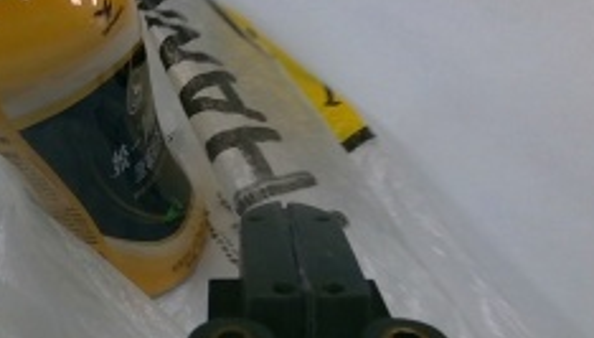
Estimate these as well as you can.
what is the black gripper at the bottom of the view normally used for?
it's used for grabbing and holding things so the robot can move them.

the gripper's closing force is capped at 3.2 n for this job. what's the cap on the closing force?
3.2 n

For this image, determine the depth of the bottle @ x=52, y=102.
13.2 cm

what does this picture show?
it's a close-up from a gripper camera of an orange-yellow container with a dark label, next to clear plastic with big black letters on it.

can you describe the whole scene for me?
a dark gripper comes in from the bottom edge, pointing at some see-through plastic printed with large black letters. on the left there's an orange-yellow container with a dark label, and a yellow strip with black marks shows near the top. the rest of the background is a plain pale surface.

